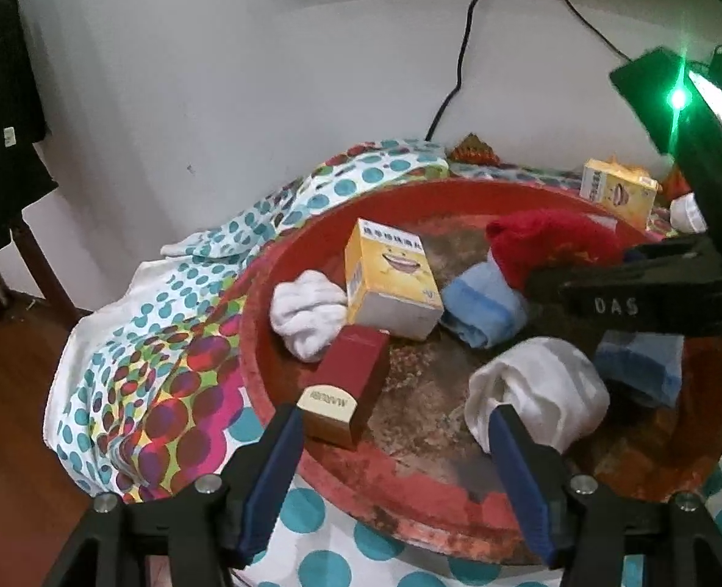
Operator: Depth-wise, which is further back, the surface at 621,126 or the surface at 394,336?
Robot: the surface at 621,126
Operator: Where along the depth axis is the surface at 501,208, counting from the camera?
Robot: 339 millimeters
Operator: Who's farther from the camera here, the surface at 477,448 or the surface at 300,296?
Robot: the surface at 300,296
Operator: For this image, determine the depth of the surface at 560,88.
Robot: 374 millimeters
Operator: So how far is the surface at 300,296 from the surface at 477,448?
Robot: 136 millimeters
